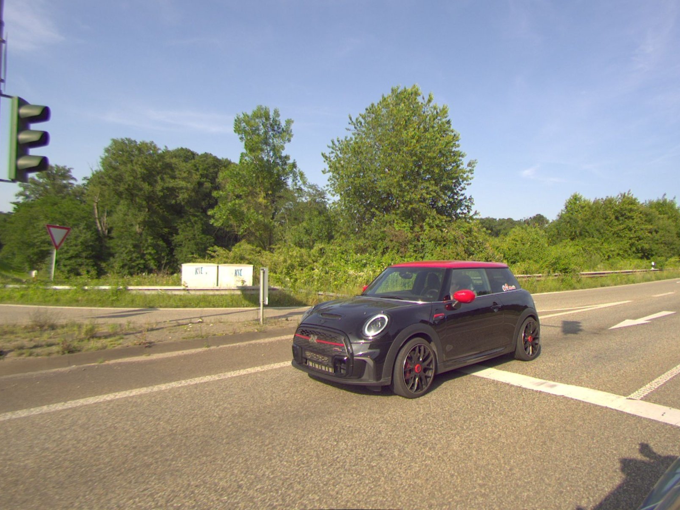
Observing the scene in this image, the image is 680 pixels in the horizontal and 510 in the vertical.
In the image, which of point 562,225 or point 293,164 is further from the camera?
point 562,225

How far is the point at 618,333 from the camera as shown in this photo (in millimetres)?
8243

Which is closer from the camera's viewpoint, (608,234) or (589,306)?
(589,306)

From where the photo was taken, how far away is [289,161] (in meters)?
22.8

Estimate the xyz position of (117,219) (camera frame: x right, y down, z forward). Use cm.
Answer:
(-4111, -639, 7921)

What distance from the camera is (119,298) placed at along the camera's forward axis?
15.9m

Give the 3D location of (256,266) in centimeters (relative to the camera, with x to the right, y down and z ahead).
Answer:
(-368, 48, 1867)

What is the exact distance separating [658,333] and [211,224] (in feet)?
59.8

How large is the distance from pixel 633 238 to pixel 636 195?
4.71 metres

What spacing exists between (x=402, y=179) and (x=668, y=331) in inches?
663

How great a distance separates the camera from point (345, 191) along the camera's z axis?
885 inches

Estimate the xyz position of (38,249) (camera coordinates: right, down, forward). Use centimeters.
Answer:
(-5476, -102, 7857)

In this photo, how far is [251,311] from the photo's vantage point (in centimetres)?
1392

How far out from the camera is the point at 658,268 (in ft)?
108

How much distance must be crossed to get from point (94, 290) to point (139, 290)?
5.04 ft

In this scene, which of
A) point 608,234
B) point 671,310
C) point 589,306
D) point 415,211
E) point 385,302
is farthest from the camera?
point 608,234

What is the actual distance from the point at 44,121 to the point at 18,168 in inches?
33.4

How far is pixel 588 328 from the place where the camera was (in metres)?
8.83

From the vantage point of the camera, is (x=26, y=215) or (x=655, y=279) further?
(x=26, y=215)

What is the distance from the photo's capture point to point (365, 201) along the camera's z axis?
74.3 ft

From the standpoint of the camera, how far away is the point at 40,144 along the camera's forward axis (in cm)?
638

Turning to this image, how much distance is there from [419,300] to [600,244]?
40.7 m

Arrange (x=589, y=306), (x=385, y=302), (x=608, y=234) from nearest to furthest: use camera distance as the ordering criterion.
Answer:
(x=385, y=302), (x=589, y=306), (x=608, y=234)
